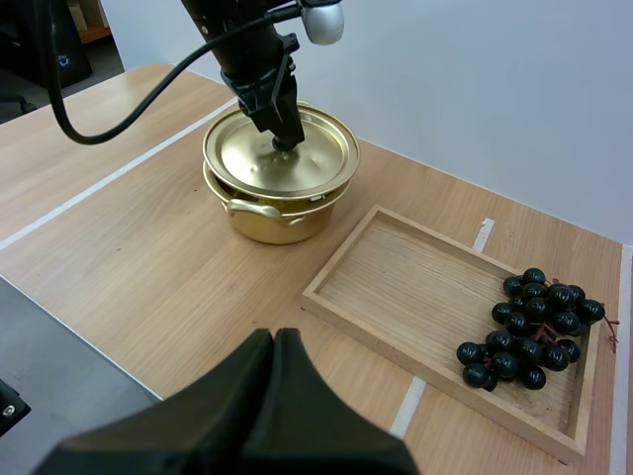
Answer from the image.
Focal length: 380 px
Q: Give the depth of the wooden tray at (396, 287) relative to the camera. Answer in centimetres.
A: about 40.2 cm
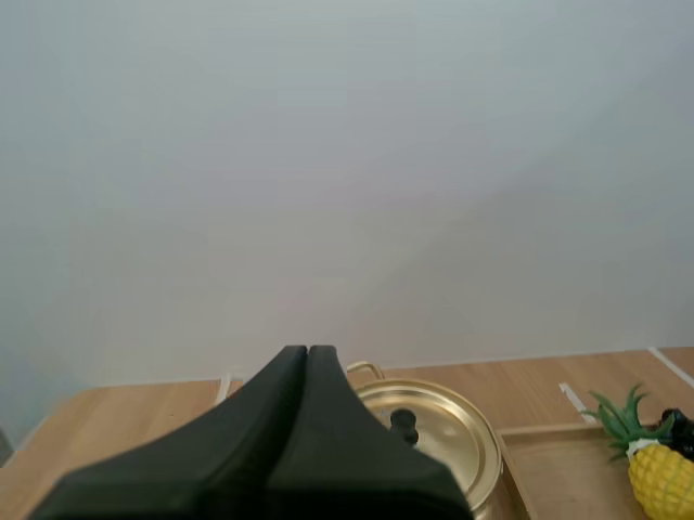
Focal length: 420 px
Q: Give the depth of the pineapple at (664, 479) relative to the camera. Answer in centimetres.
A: about 34.6 cm
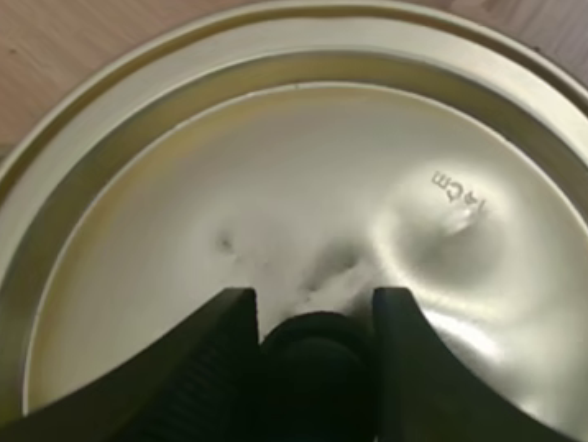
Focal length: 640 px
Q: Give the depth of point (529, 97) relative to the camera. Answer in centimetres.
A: about 13.2 cm
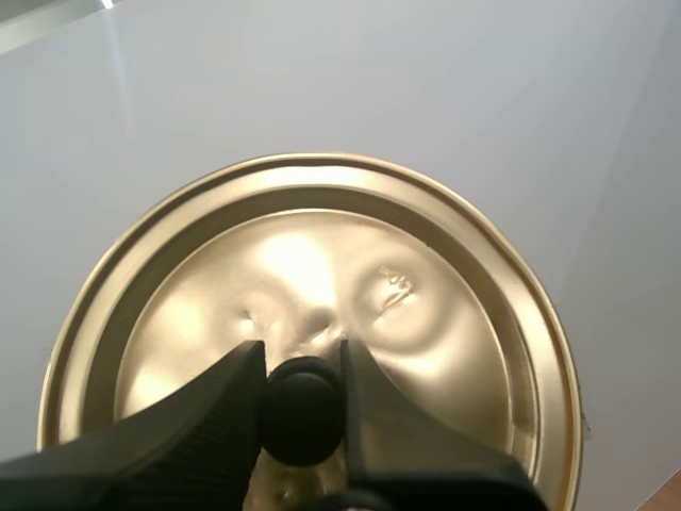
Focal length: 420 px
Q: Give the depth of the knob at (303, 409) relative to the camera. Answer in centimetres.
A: about 11.5 cm
